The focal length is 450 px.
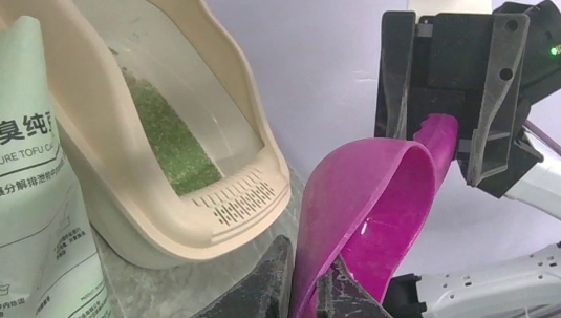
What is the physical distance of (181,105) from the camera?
2.249 feet

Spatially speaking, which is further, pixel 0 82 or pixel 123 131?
pixel 123 131

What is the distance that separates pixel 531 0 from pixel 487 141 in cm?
53.6

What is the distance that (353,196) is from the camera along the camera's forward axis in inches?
5.19

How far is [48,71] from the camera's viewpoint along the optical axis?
431 mm

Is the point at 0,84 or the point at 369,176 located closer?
the point at 369,176

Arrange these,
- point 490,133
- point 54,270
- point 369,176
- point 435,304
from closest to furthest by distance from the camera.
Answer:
point 369,176, point 490,133, point 54,270, point 435,304

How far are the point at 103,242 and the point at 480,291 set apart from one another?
44.0 cm

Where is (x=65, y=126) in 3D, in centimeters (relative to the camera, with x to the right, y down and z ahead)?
(-18.7, -2.7, 42.1)

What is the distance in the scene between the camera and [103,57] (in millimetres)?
414

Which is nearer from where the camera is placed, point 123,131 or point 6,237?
point 6,237

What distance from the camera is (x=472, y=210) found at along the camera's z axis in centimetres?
80.8

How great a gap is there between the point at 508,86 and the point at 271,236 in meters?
0.473

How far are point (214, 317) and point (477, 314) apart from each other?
1.799ft

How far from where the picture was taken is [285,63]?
2.829ft

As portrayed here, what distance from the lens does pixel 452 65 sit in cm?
30.1

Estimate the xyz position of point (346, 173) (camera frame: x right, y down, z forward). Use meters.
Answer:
(0.022, 0.005, 0.149)

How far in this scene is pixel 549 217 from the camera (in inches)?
29.77

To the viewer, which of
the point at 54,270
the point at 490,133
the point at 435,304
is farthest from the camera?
the point at 435,304

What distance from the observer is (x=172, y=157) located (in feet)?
2.033

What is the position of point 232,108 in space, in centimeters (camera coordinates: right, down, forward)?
(-6.6, -7.0, 66.4)

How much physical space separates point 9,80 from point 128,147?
0.537 feet

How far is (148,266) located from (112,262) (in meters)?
0.035
